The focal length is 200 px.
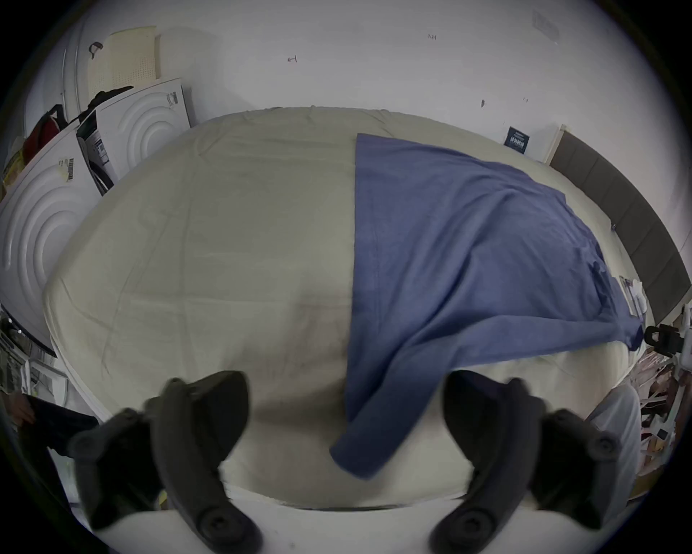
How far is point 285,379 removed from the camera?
12.1 centimetres

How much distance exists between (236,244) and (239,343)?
10.2 centimetres

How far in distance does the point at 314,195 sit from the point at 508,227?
278 millimetres

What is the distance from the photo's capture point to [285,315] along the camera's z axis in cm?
14.7

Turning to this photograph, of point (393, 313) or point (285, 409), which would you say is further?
point (393, 313)

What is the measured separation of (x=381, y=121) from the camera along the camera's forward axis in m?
0.529

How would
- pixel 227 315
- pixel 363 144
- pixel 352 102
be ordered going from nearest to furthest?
pixel 227 315 → pixel 363 144 → pixel 352 102

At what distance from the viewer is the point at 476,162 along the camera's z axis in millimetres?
350

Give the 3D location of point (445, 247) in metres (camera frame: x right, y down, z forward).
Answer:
(0.101, -0.030, 0.192)

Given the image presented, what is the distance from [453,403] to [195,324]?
0.188 m

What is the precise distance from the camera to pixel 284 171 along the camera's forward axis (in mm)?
268

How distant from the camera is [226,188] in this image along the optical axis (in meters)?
0.245

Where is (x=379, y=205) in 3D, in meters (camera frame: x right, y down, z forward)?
(0.039, -0.083, 0.226)

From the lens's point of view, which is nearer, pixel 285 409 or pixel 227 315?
pixel 285 409

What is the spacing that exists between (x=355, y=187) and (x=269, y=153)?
0.649ft

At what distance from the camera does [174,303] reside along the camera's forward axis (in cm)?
14.5

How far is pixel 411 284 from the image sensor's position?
6.58 inches

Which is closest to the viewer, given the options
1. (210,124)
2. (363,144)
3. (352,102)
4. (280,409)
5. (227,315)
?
(280,409)

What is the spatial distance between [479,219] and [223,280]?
30.5cm

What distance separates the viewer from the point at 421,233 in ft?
0.662

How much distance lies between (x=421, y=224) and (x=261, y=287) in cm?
17.5

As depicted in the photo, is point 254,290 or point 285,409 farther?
point 254,290

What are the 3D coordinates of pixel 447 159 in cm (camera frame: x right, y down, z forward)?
(20.1, -23.6, 33.3)
